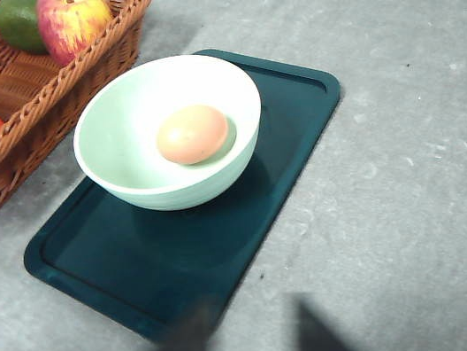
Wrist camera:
(1) I'd like to know the width of the bowl at (117, 154). Reply in plain English.
Solution: The bowl at (117, 154): about 12.9 cm.
(2) I'd like to know the width of the egg at (192, 135). Reply in plain English.
Solution: The egg at (192, 135): about 5.7 cm.
(3) i need the depth for the tray at (141, 265)
Reply in plain English.
Solution: 28.9 cm, roughly.
